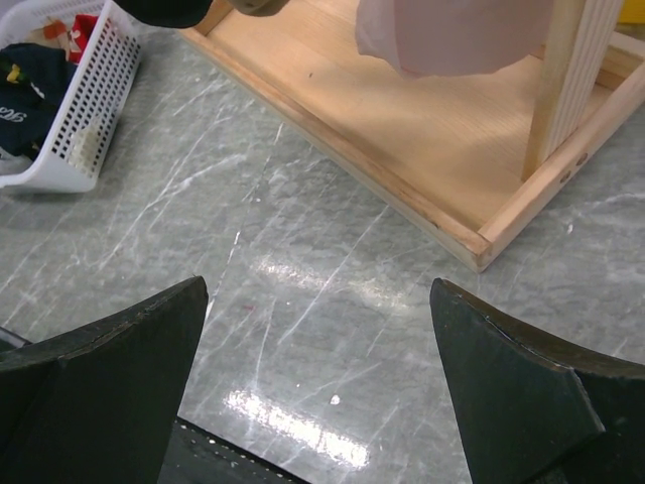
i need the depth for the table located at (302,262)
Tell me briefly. 432 mm, roughly.
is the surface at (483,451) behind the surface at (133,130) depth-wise nope
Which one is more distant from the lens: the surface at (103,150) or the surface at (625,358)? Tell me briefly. The surface at (103,150) lies farther out.
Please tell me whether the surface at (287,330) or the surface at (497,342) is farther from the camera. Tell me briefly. Looks like the surface at (287,330).
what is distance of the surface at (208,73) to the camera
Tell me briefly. 599 mm or so.
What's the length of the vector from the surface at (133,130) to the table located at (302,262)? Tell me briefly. Straight line: 384 mm.
